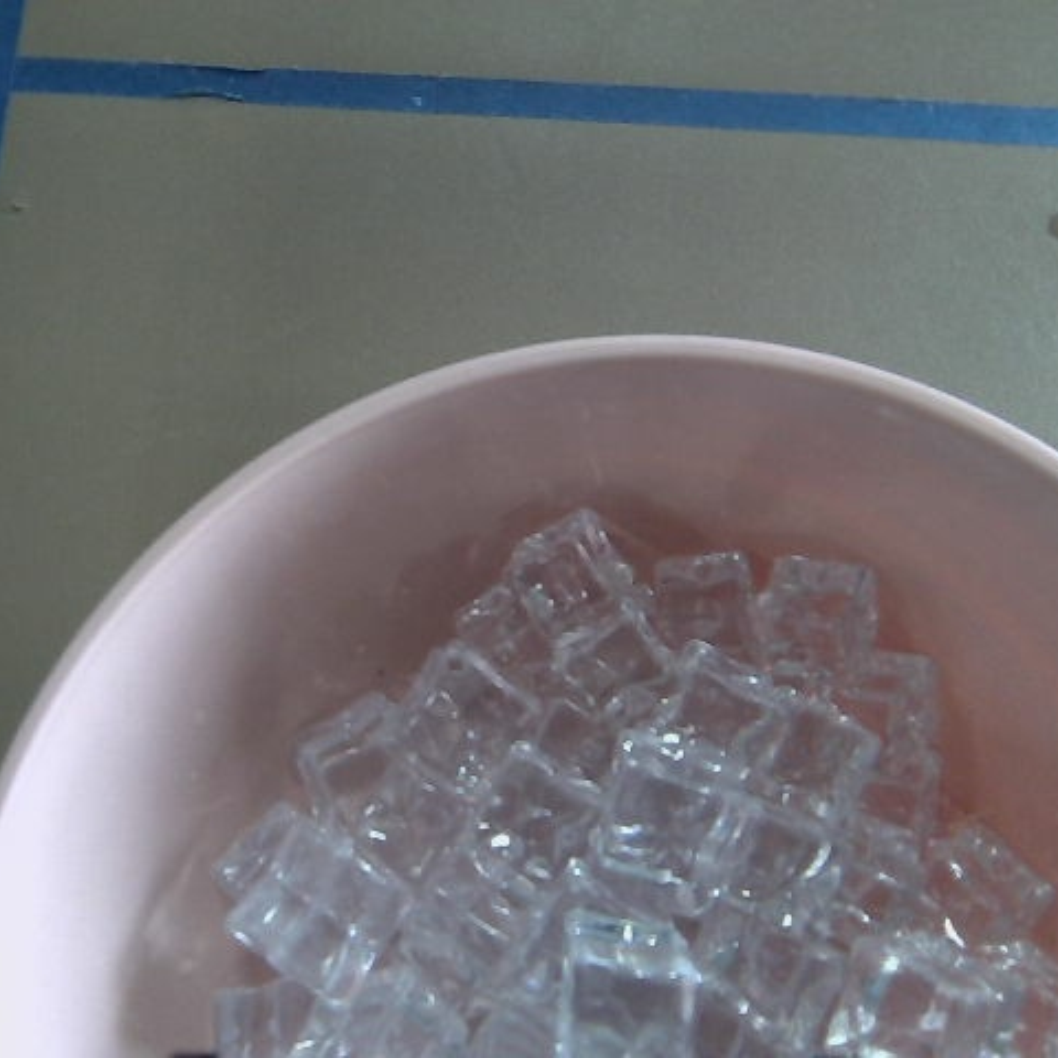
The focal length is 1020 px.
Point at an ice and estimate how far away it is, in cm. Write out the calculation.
Location: (986, 893)
Edges: (930, 846), (1025, 936)
Apparent size = sqrt((1025 - 930)^2 + (936 - 846)^2) = 131 px
True size: about 2.3 cm
Distance from the camera = focal length * true size / apparent size = 1020 * 2.3 / 131 = 17.9 cm
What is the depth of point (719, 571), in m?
0.205
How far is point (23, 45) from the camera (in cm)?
27.3
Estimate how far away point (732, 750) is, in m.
0.194
